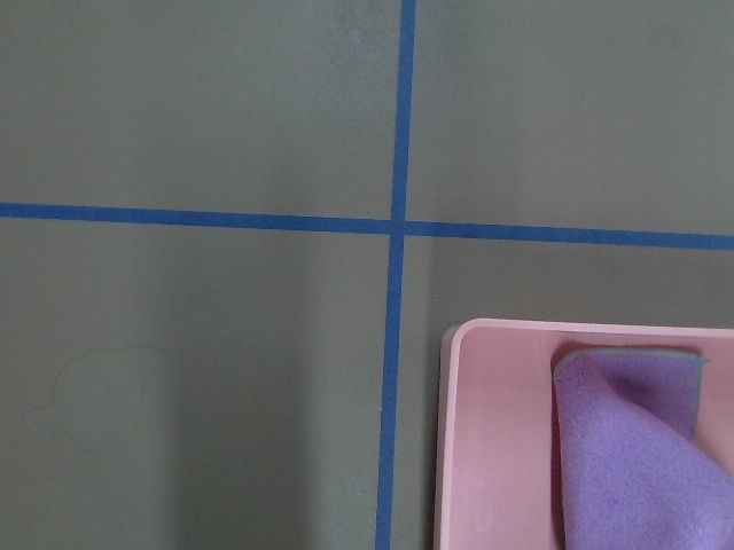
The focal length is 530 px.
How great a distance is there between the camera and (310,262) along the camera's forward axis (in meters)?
0.365

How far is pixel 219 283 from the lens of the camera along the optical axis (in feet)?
1.198

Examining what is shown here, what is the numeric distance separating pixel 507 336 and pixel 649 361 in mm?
99

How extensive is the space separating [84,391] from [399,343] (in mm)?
219

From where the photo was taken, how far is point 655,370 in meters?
0.361

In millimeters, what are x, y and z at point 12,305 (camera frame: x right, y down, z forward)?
(-246, 22, 365)

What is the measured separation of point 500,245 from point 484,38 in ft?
0.478

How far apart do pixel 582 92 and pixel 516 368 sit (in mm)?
197

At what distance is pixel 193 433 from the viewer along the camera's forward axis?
362 millimetres

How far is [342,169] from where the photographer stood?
0.367m

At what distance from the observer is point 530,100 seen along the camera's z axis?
1.211 feet

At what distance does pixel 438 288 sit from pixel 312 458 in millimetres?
145

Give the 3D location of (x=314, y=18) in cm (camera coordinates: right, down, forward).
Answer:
(-3.7, -17.8, 37.0)

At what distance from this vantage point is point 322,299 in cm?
36.5

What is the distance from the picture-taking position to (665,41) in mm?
371

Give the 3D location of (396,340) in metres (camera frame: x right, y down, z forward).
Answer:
(0.019, 0.046, 0.364)

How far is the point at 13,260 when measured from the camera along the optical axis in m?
0.365

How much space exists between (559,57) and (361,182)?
0.163m
